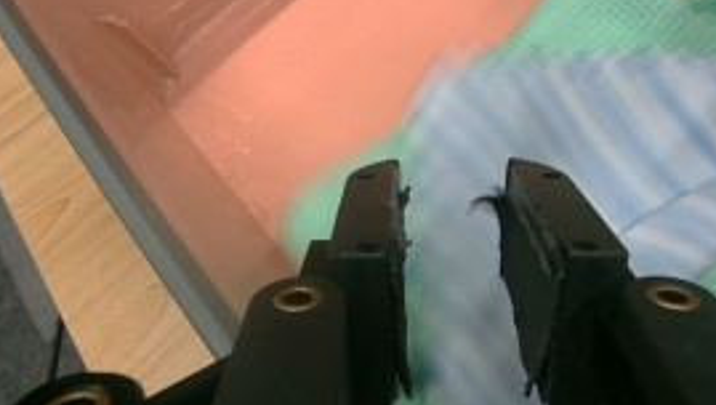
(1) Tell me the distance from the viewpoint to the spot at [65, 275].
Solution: around 24 cm
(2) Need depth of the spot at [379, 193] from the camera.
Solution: around 10 cm
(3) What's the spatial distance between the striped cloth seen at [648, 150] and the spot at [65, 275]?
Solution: around 22 cm
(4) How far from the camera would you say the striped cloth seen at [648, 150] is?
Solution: around 16 cm
